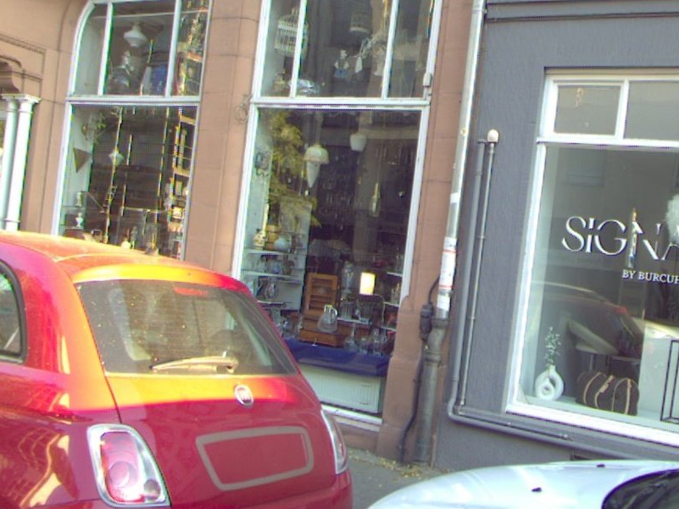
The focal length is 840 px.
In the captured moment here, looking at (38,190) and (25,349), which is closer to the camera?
(25,349)

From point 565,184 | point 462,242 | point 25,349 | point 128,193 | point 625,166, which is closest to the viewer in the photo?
point 25,349

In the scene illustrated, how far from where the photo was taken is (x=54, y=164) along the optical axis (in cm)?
929

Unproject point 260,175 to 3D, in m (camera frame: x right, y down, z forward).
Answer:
(-0.74, -0.72, 8.13)

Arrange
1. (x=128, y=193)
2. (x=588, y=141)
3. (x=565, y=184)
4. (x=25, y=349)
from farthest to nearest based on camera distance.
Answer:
(x=128, y=193)
(x=565, y=184)
(x=588, y=141)
(x=25, y=349)

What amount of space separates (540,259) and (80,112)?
18.1 ft

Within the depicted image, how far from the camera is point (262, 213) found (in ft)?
26.9

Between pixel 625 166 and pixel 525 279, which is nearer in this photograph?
pixel 525 279

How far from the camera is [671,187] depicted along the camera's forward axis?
34.4ft

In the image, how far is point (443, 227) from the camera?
21.7 feet

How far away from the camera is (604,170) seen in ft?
27.3

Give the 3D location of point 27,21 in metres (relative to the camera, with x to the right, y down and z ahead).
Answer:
(-3.17, -2.29, 8.95)

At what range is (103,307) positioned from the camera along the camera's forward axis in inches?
121

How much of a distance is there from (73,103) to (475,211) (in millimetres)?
5022

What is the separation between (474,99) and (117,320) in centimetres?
414

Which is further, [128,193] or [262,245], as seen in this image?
[128,193]

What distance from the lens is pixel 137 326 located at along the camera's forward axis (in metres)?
3.06

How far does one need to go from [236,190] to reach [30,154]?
8.58 ft

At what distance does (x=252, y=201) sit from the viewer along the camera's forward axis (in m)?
8.08

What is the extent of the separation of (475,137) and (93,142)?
195 inches

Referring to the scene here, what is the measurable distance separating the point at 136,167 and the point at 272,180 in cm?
770

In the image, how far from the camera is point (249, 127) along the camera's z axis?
794 centimetres

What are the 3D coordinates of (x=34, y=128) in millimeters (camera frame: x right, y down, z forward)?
(-3186, -1268, 9134)
